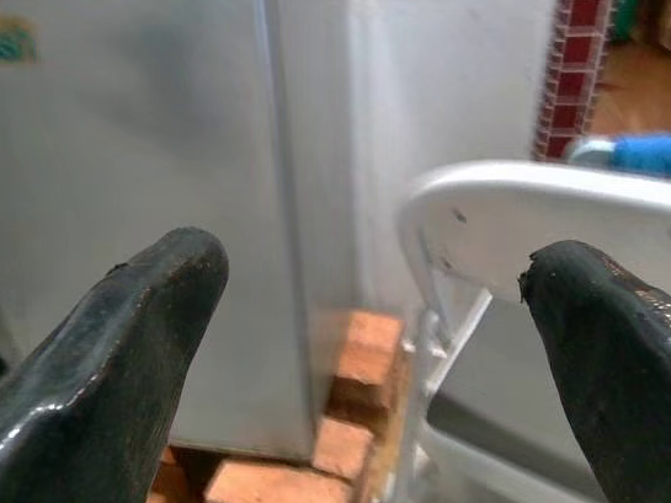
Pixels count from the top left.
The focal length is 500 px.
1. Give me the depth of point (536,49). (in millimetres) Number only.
751
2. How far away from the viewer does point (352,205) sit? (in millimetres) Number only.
936
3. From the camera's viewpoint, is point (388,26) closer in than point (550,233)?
No.
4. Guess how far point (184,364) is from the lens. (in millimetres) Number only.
87
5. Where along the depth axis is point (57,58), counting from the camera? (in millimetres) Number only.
469
